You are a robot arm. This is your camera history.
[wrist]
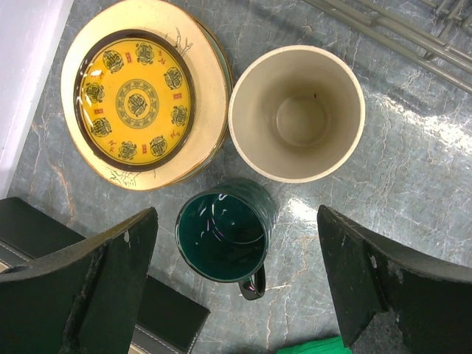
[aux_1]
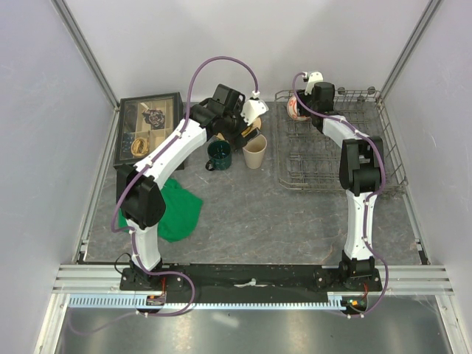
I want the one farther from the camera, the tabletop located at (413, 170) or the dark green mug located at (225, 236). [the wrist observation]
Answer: dark green mug
